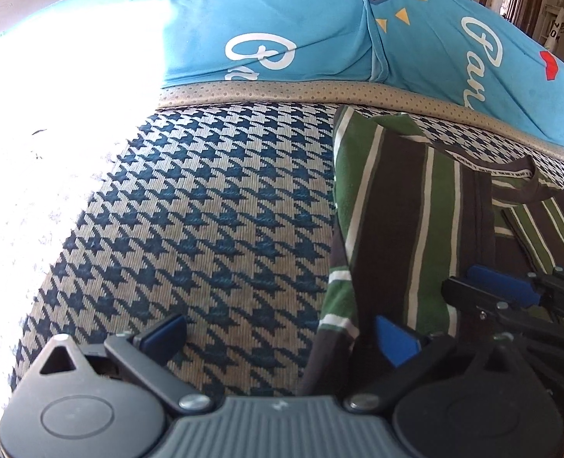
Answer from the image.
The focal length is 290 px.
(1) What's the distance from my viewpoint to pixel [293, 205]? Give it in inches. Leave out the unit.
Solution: 8.9
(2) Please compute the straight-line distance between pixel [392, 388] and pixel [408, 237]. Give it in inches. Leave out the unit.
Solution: 5.7
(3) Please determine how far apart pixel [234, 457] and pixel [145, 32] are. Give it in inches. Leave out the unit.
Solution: 12.4
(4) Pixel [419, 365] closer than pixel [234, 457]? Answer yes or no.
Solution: No
